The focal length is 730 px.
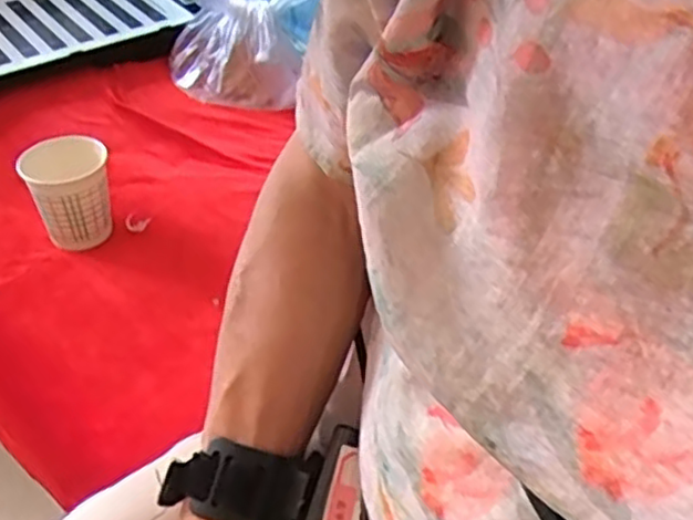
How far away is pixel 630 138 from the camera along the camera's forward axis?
0.598 ft

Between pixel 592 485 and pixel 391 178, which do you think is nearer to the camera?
pixel 592 485

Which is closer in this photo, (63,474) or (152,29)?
(63,474)

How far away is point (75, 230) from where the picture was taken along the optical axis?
62.5cm

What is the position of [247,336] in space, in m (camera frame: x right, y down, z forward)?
(-0.048, 0.037, 0.356)

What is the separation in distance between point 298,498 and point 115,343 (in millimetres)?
274

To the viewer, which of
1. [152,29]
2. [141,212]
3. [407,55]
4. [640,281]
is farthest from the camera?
[152,29]

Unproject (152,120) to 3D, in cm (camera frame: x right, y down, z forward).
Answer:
(-20.9, -15.0, 77.5)

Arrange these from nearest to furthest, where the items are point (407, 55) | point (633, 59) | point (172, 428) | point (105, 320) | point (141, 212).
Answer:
point (633, 59)
point (407, 55)
point (172, 428)
point (105, 320)
point (141, 212)

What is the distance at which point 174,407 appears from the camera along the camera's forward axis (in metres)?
0.539

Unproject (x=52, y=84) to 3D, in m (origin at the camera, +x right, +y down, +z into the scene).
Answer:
(-0.331, -0.197, 0.808)

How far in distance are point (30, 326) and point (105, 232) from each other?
0.108 meters

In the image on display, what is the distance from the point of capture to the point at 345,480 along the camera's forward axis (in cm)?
35.9

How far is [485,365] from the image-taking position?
0.219 metres

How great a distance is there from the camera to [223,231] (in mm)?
652

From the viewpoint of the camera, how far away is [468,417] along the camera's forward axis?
0.220m

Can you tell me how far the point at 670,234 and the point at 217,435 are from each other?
235 mm

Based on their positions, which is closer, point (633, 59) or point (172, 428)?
point (633, 59)

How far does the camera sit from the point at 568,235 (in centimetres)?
20.7

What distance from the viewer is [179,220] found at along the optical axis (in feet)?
2.181

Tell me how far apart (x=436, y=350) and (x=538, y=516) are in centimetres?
7.8

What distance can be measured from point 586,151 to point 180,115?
2.131 ft

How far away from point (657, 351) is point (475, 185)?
6.7 centimetres
